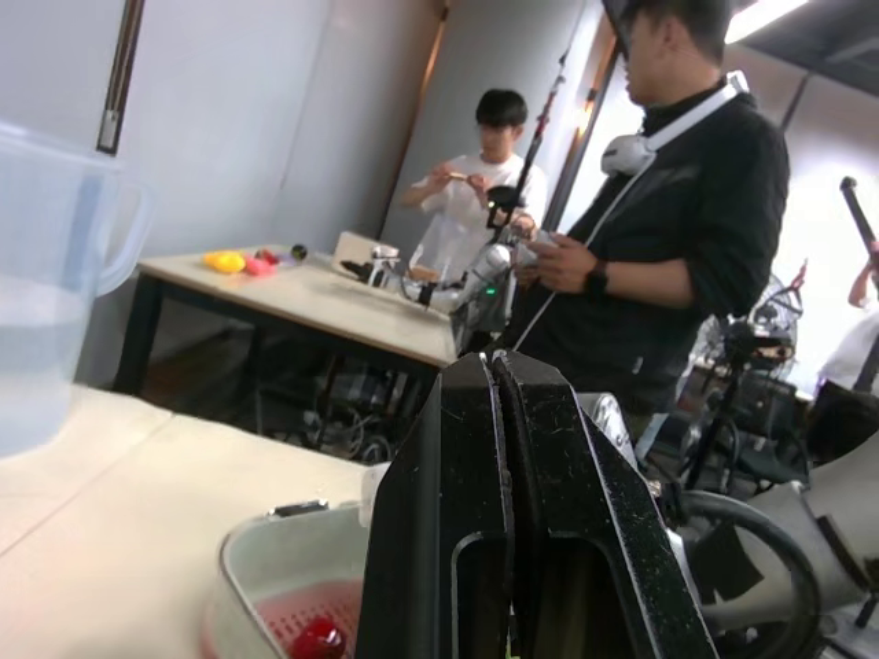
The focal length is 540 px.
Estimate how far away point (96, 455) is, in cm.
49.6
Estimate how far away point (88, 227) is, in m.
0.467
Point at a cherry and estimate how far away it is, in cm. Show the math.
Pixel: (322, 639)
Edge pixels: (295, 637), (345, 637)
Size in pixels = 345 − 295 = 50 px
Physical size ≈ 3.0 cm
Distance from the camera = focal length × physical size / size in pixels = 540 × 3.0 / 50 = 32.4 cm
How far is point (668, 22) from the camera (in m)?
0.972
